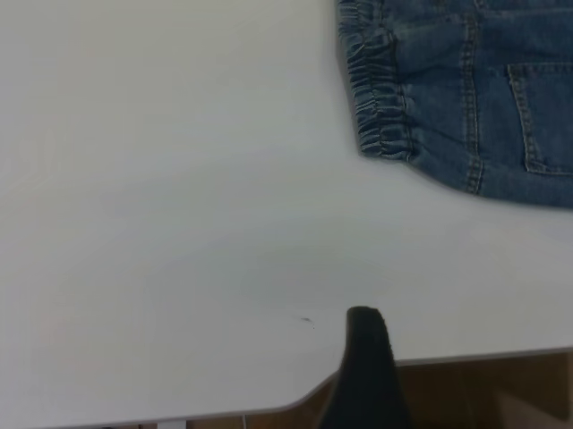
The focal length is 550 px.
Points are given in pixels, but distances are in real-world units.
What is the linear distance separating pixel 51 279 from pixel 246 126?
19.0cm

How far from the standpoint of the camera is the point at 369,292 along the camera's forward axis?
40.9 cm

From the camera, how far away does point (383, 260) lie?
418 mm

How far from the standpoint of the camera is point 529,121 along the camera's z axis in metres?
0.45

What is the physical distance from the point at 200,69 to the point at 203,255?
0.17 metres

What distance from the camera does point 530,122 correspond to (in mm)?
444

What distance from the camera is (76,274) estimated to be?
1.337 feet

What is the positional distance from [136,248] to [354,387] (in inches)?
13.70

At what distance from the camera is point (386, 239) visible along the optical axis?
42.4 centimetres

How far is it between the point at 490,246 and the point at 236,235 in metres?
0.20

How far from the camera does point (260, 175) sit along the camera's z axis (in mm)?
439

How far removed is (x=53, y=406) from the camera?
372mm

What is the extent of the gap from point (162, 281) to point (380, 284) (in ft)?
0.53

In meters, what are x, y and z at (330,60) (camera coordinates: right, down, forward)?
(0.033, -0.140, 0.478)

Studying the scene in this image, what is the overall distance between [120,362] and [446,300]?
23.8 centimetres

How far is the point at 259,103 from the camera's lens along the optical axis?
1.515ft

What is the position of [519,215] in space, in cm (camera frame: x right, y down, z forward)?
(17.9, -0.4, 43.5)

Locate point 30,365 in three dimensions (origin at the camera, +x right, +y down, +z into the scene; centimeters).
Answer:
(-18.1, 10.1, 38.3)
